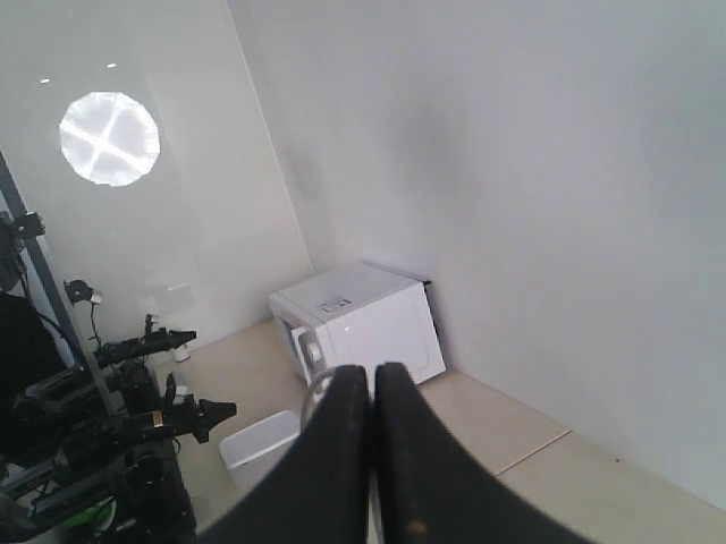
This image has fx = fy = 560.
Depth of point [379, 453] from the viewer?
10.1 centimetres
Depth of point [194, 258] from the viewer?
201.3 centimetres
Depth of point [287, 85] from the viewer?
171.0 centimetres
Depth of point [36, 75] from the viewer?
175.2 centimetres
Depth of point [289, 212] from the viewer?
211.2 centimetres
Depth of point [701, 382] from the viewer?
74.4 centimetres
